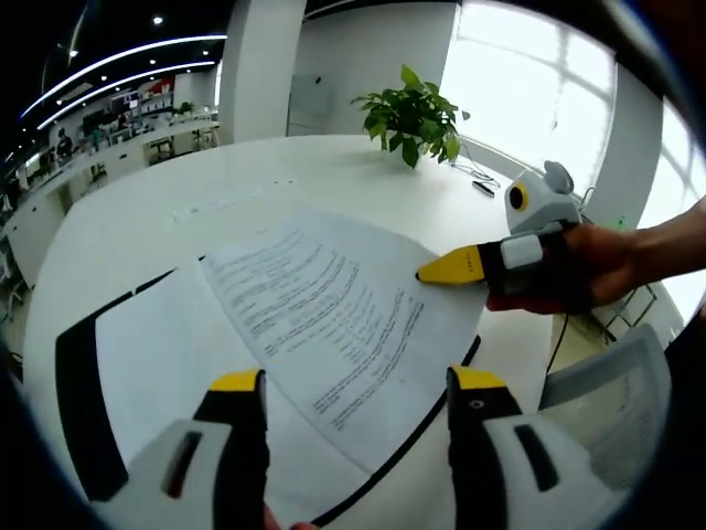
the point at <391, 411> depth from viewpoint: 15.8 centimeters
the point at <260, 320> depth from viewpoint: 20.6 centimeters
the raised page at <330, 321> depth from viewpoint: 22.1 centimeters
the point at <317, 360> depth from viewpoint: 18.6 centimeters
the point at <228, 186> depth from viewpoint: 45.5 centimeters
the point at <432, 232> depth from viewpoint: 41.7 centimeters
